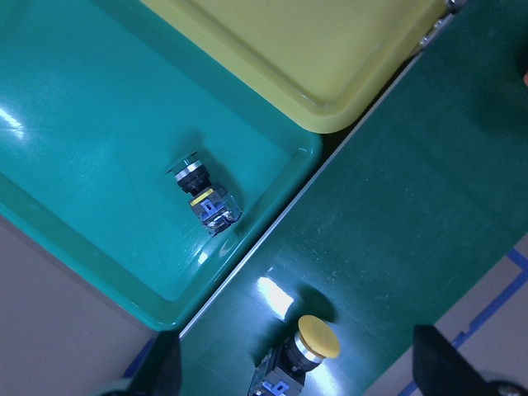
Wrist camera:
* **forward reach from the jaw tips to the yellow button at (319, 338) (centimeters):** 12.5
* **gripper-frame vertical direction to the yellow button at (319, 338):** down
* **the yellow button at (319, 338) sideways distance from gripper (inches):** right 1.1
